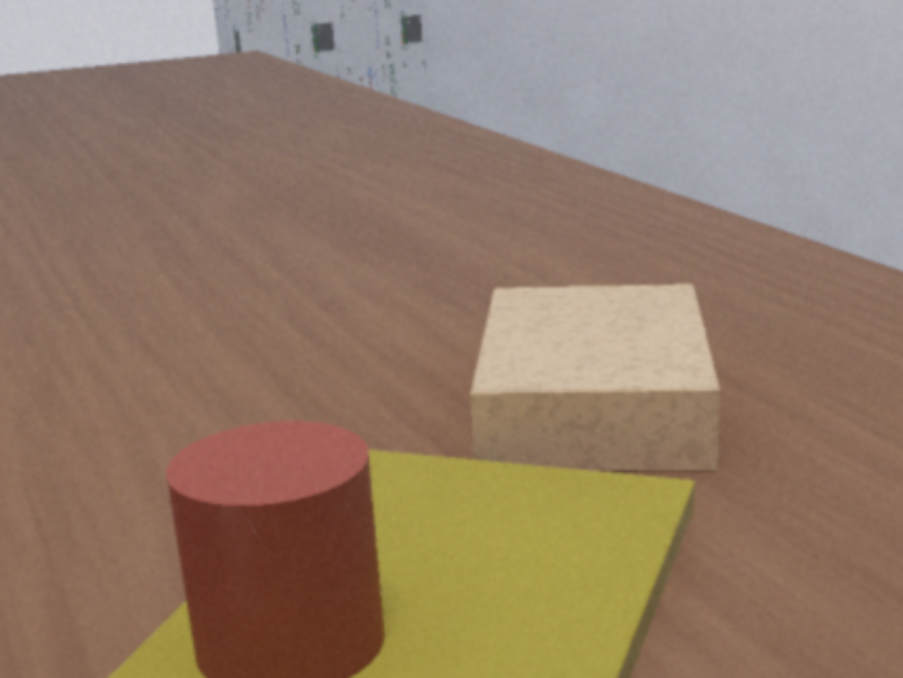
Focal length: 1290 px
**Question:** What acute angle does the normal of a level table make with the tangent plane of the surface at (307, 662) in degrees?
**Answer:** 0

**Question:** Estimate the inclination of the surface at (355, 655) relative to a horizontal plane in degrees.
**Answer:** 90

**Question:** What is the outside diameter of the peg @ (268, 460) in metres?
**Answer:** 0.042

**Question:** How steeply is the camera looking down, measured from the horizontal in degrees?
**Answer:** 19

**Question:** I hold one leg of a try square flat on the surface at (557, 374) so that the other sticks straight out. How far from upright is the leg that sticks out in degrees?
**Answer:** 0

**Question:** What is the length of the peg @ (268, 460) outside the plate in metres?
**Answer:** 0.045

